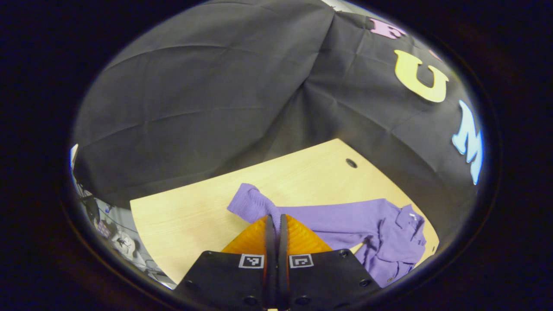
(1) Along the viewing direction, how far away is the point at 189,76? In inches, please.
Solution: About 15.7 in
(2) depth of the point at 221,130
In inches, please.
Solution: About 27.3 in
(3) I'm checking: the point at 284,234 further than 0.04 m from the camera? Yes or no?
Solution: Yes
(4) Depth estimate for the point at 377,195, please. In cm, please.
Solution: About 39.2 cm
